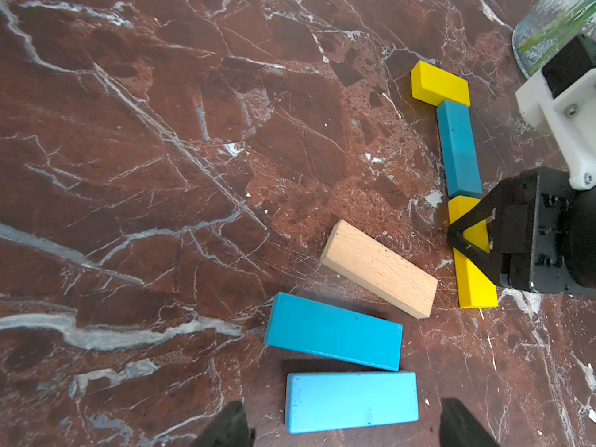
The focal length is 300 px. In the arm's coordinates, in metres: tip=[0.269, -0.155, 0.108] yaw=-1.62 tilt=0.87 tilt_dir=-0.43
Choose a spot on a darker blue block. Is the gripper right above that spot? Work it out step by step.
Darker blue block: pixel (333, 331)
Going straight down, the gripper lands at: (277, 384)
Offset right in the image ≈ 0.031 m
Offset up in the image ≈ 0.030 m
Image right, in the arm's axes = (cos(yaw), sin(yaw)) = (cos(-1.62), sin(-1.62)) = (-0.049, -0.999)
Image up, in the arm's axes = (-sin(yaw), cos(yaw)) = (0.999, -0.049)
Move = offset right × image right + offset up × image up = 0.031 × (-0.049, -0.999) + 0.030 × (0.999, -0.049) = (0.028, -0.032) m
New position = tip + move = (0.269, -0.155) + (0.028, -0.032) = (0.297, -0.187) m
Length of the move = √(0.028² + (-0.032)²) = 0.043 m
Lined up (within 0.02 m)? 0.043 ≥ 0.02, so no
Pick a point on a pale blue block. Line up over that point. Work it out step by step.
Pale blue block: pixel (380, 410)
Going straight down, the gripper lands at: (277, 384)
Offset right in the image ≈ 0.063 m
Offset up in the image ≈ -0.015 m
Image right, in the arm's axes = (cos(yaw), sin(yaw)) = (cos(-1.62), sin(-1.62)) = (-0.049, -0.999)
Image up, in the arm's axes = (-sin(yaw), cos(yaw)) = (0.999, -0.049)
Move = offset right × image right + offset up × image up = 0.063 × (-0.049, -0.999) + (-0.015) × (0.999, -0.049) = (-0.018, -0.062) m
New position = tip + move = (0.269, -0.155) + (-0.018, -0.062) = (0.251, -0.217) m
Length of the move = √((-0.018)² + (-0.062)²) = 0.065 m
Lined up already (within 0.02 m)? 0.065 ≥ 0.02, so no
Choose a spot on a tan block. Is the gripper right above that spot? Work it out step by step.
Tan block: pixel (378, 267)
Going straight down, the gripper lands at: (277, 384)
Offset right in the image ≈ 0.065 m
Offset up in the image ≈ 0.071 m
Image right, in the arm's axes = (cos(yaw), sin(yaw)) = (cos(-1.62), sin(-1.62)) = (-0.049, -0.999)
Image up, in the arm's axes = (-sin(yaw), cos(yaw)) = (0.999, -0.049)
Move = offset right × image right + offset up × image up = 0.065 × (-0.049, -0.999) + 0.071 × (0.999, -0.049) = (0.068, -0.068) m
New position = tip + move = (0.269, -0.155) + (0.068, -0.068) = (0.337, -0.223) m
Length of the move = √(0.068² + (-0.068)²) = 0.096 m
Lined up (within 0.02 m)? 0.096 ≥ 0.02, so no
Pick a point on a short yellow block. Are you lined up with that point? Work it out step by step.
Short yellow block: pixel (439, 82)
Going straight down, the gripper lands at: (277, 384)
Offset right in the image ≈ 0.137 m
Offset up in the image ≈ 0.250 m
Image right, in the arm's axes = (cos(yaw), sin(yaw)) = (cos(-1.62), sin(-1.62)) = (-0.049, -0.999)
Image up, in the arm's axes = (-sin(yaw), cos(yaw)) = (0.999, -0.049)
Move = offset right × image right + offset up × image up = 0.137 × (-0.049, -0.999) + 0.250 × (0.999, -0.049) = (0.243, -0.149) m
New position = tip + move = (0.269, -0.155) + (0.243, -0.149) = (0.512, -0.304) m
Length of the move = √(0.243² + (-0.149)²) = 0.285 m
Lined up (within 0.02 m)? 0.285 ≥ 0.02, so no
